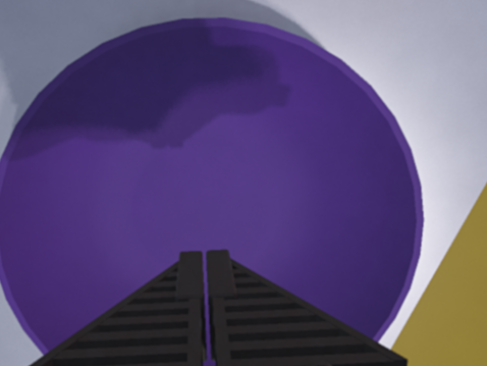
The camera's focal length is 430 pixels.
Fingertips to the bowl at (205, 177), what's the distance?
0.085 m
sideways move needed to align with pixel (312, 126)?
0.048 m to the right
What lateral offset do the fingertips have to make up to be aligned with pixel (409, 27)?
0.092 m to the right
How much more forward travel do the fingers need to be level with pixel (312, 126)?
0.073 m
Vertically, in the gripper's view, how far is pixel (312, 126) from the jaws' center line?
0.031 m up
